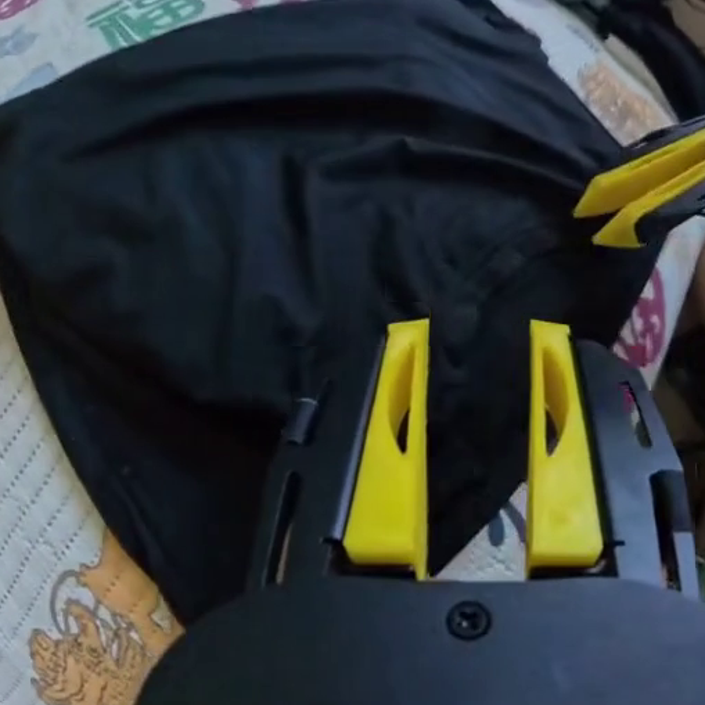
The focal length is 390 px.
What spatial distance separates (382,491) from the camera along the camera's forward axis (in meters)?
0.075

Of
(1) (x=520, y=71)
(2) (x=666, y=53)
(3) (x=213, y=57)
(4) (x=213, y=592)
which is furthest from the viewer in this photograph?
(2) (x=666, y=53)

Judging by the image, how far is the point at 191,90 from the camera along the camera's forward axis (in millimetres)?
177

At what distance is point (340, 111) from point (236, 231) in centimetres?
10.4

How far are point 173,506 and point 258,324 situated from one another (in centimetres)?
8.3

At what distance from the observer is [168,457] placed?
0.156m

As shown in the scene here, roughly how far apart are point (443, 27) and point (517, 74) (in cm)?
7.8

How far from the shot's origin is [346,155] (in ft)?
0.663

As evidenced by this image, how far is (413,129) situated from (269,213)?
11.4 cm

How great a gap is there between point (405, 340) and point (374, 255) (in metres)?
0.091

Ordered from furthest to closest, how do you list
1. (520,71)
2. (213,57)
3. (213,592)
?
(520,71), (213,57), (213,592)

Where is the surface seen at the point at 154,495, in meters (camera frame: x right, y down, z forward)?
(-0.085, 0.058, 0.152)

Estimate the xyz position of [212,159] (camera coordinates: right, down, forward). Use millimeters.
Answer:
(-73, -88, 172)

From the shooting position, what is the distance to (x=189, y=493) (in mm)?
155

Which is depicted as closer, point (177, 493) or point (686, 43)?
point (177, 493)

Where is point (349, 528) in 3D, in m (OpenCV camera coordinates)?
(-0.002, 0.033, 0.071)

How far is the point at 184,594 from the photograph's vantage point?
0.145m

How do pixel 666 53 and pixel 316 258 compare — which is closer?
pixel 316 258

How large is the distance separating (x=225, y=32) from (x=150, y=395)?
0.213 meters

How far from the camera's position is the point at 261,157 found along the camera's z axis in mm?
184

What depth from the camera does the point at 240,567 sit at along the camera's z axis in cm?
15.1

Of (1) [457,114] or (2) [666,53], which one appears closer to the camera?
(1) [457,114]

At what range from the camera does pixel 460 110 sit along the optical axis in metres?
0.228
